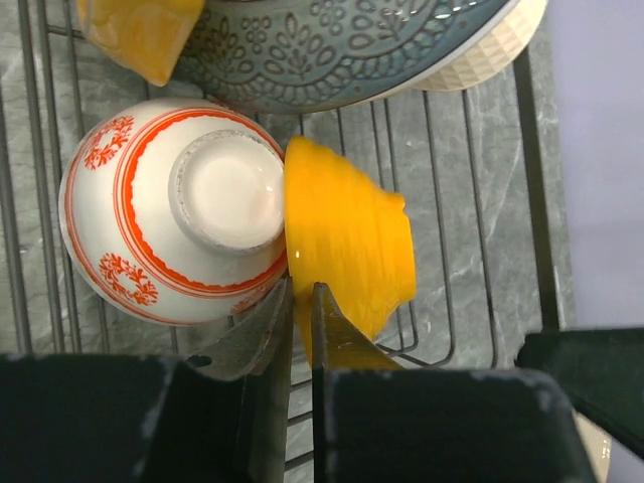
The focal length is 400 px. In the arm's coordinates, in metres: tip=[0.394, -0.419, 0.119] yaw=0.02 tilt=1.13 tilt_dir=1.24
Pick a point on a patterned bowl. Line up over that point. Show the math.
Patterned bowl: pixel (285, 55)
Where the gripper would land: (211, 291)
Gap right in the image ≈ -0.014 m (as if seen from straight overhead; perspective puts the point's pixel right of the landing spot)
Gap up in the image ≈ 0.089 m
Image right, in the arm's axes = (cos(yaw), sin(yaw)) = (cos(0.02), sin(0.02)) = (1.000, 0.020)
Image up, in the arm's axes = (-sin(yaw), cos(yaw)) = (-0.020, 1.000)
Move = gap right × image right + gap up × image up = -0.014 × (1.000, 0.020) + 0.089 × (-0.020, 1.000) = (-0.016, 0.089) m
Goal = tip + move = (0.394, -0.419) + (-0.016, 0.089) = (0.378, -0.330) m
Distance to move = √((-0.016)² + 0.089²) = 0.090 m
Lined up before the move (within 0.02 m)? 0.090 ≥ 0.02, so no
